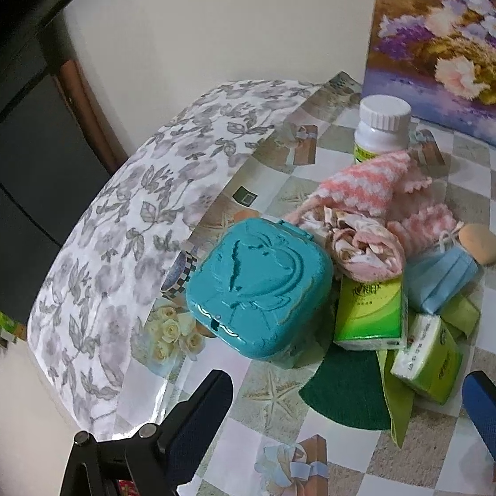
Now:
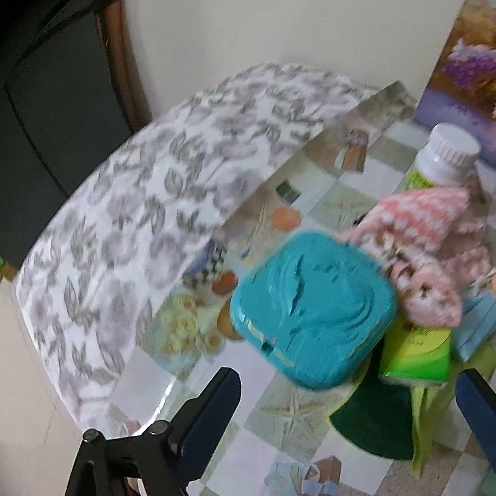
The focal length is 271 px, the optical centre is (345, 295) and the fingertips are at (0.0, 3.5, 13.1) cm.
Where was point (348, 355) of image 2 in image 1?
[284, 318]
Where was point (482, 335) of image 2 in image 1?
[451, 288]
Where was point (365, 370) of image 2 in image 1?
[327, 342]
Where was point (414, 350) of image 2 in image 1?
[364, 311]
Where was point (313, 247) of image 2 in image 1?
[247, 231]
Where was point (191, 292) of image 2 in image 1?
[171, 302]
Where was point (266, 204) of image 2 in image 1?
[226, 211]
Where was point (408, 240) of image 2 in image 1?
[350, 209]
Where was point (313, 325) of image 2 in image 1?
[249, 297]
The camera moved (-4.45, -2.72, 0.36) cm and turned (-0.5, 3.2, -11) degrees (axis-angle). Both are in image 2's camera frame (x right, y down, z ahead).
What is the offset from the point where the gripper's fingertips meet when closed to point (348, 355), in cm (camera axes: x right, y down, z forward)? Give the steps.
In image 1: (284, 318)
Lens distortion: small
Corrected for the turn = (284, 318) rotated by (0.5, -3.2, 11) degrees = (265, 302)
Shift in x = 265 − 348 = -83 px
Pixels from centre = 265 − 345 = -80 px
Depth = (focal length × move right − pixels from centre × move ahead) ÷ shift = (271 × (-4.45) − (-80) × 0.36) ÷ (-83) = (-1205.95 − (-28.8)) ÷ (-83) = -1177.15 ÷ (-83) = 14.2 cm
Right of the camera = (x − centre x) × depth ÷ focal length = (348 − 345) × 14.2 ÷ 271 = 0.2 cm
Down from the camera = (y − centre y) × depth ÷ focal length = (355 − 295) × 14.2 ÷ 271 = 3.1 cm
From the fingertips = (right, down, depth) − fingertips = (0.2, 3.1, 14.2) − (0.0, 3.5, 13.1) = (0.2, -0.4, 1.1) cm
Would the fingertips close on that exact spot? maybe
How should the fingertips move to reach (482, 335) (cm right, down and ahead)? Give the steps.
In image 1: (451, 288)
Lens distortion: too large to triangulate
Depth by eye ≈ 21.1 cm
Right of the camera ≈ 11.8 cm
Down from the camera ≈ 3.5 cm
From the fingertips = (right, down, depth) − fingertips = (11.8, 3.5, 21.1) − (0.0, 3.5, 13.1) = (11.8, 0.0, 8.0) cm
Would the fingertips close on that exact spot? no
